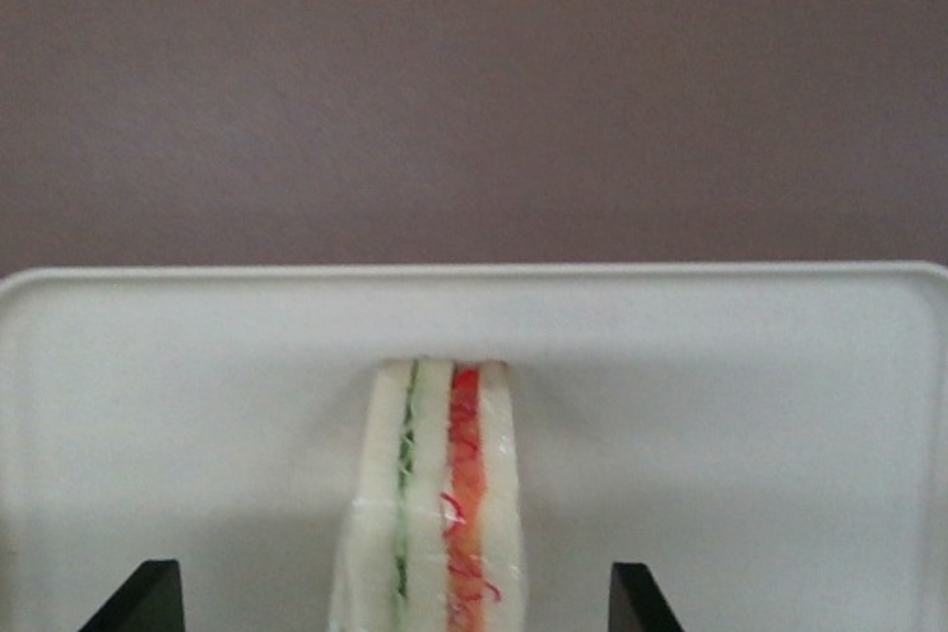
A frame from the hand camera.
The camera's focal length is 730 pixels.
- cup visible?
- No
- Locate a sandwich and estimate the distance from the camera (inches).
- <429, 576>, 8.0 inches
